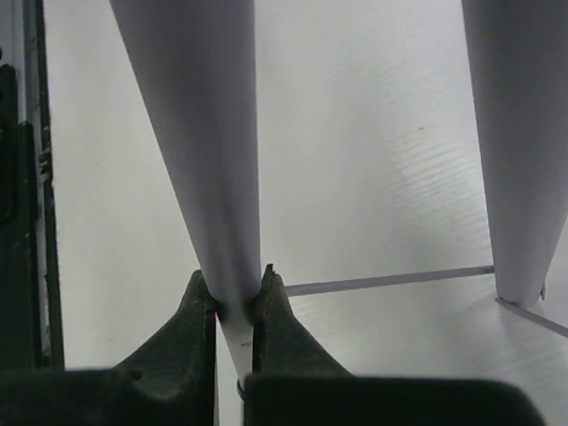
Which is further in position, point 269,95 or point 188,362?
point 269,95

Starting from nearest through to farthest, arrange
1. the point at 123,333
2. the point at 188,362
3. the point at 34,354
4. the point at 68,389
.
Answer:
the point at 68,389 → the point at 188,362 → the point at 123,333 → the point at 34,354

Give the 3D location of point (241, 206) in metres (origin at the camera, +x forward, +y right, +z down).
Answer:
(0.093, -0.008, -0.001)

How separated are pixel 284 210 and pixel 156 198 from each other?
0.114 meters

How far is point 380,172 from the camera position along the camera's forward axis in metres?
0.310

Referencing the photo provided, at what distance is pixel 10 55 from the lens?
1.775 ft

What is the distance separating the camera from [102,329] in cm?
36.3

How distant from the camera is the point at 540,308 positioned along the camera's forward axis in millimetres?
250

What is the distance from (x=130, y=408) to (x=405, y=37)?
0.340 m

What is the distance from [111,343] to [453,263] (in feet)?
0.820

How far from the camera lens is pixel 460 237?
278mm

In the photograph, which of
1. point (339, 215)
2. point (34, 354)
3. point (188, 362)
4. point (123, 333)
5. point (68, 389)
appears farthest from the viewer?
point (34, 354)

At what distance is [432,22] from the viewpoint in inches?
12.93

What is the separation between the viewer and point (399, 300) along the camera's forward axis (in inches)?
11.03

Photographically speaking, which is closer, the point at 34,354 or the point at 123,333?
the point at 123,333

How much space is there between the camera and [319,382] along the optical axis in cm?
3.3

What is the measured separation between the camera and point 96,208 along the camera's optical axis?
16.03 inches

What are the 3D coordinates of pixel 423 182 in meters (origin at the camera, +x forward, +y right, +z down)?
(0.297, 0.085, -0.019)

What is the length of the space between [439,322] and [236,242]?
0.201 m

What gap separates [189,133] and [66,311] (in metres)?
0.362

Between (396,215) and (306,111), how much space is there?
0.105 metres

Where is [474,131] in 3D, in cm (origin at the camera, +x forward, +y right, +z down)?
(29.4, 11.4, -4.8)

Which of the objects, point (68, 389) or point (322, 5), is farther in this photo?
point (322, 5)
